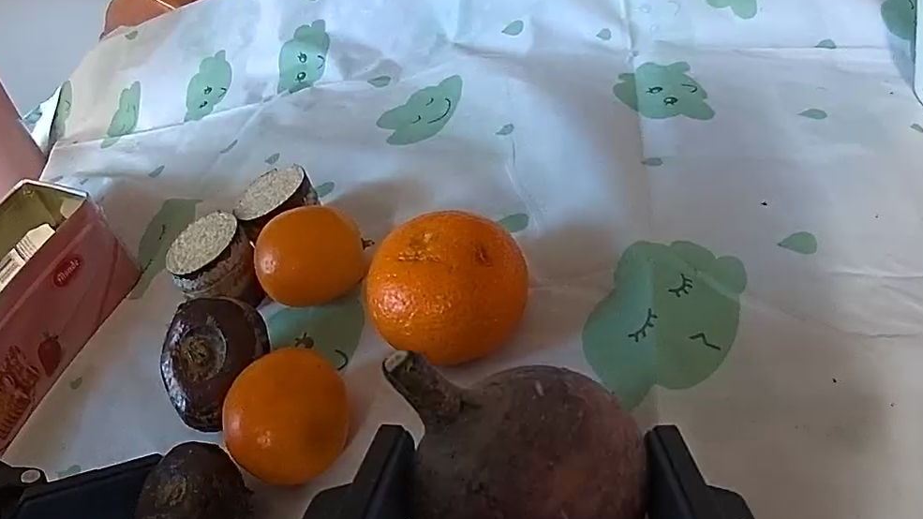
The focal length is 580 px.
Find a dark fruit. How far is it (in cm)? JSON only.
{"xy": [529, 467], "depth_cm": 9.2}
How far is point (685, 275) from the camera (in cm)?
17.2
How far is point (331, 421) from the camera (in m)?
0.139
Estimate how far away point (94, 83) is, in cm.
39.2
